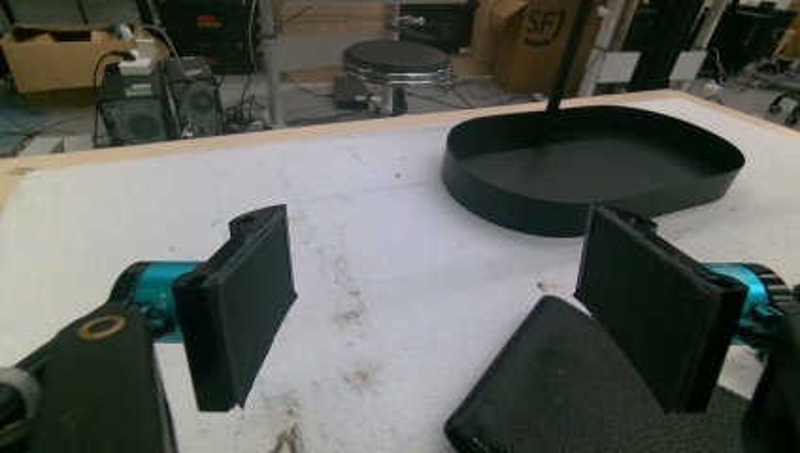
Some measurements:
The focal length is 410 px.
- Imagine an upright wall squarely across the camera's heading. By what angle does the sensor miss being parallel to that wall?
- 36°
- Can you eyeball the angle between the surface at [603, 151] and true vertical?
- 89°
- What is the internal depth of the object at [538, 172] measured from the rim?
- 29 millimetres
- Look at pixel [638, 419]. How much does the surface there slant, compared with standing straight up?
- 86°
